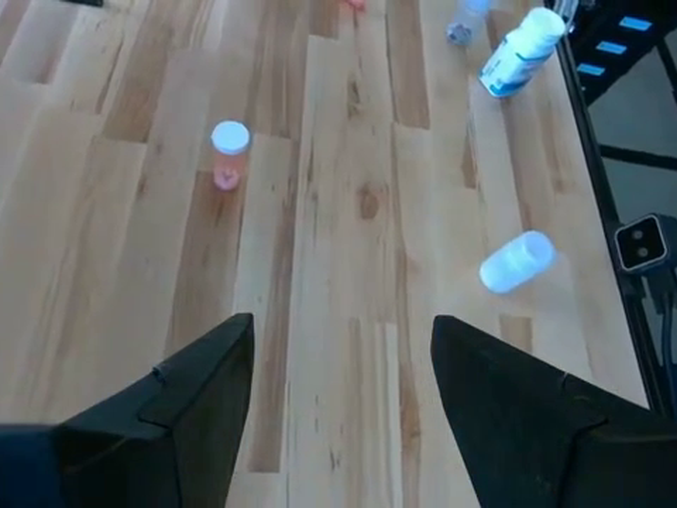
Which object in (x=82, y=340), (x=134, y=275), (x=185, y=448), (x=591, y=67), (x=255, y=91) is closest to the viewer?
(x=185, y=448)

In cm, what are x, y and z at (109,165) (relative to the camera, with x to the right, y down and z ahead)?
(-18.7, -7.2, 36.0)

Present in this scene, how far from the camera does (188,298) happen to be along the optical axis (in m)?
0.335

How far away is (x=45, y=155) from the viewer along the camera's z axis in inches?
13.72

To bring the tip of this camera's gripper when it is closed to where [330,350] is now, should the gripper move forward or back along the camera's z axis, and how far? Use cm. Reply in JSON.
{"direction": "forward", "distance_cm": 23.9}

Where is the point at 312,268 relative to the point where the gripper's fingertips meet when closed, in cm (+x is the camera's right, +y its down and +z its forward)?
(-2.5, -0.8, 26.2)

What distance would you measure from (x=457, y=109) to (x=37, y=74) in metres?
0.402

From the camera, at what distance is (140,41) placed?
0.419m

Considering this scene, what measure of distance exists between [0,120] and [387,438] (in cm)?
39.2

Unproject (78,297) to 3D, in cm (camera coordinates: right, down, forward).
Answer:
(-18.6, 3.1, 31.3)

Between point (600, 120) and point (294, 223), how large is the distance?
73.44 inches

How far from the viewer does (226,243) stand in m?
0.360

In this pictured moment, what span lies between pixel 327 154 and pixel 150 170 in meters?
0.157

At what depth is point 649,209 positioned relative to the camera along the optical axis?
1.709 m

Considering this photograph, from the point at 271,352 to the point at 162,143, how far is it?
0.658 feet

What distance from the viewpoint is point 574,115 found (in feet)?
1.764

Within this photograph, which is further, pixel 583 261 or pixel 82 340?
pixel 583 261

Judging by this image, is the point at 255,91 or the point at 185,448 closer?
the point at 185,448

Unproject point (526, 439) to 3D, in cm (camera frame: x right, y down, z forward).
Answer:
(2.9, 2.8, 7.1)

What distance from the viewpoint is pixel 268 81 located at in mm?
441

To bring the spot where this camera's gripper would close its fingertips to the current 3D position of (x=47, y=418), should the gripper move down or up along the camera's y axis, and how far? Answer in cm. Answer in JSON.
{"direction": "down", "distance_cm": 8.6}

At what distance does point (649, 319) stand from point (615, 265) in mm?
56

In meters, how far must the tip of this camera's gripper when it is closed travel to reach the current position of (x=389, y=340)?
0.263

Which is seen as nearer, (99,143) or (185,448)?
(185,448)

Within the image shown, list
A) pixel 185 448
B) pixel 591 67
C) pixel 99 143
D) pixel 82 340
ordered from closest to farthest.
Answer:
pixel 185 448, pixel 82 340, pixel 99 143, pixel 591 67

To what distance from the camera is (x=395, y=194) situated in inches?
16.70

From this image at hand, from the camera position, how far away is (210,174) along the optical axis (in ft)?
1.255
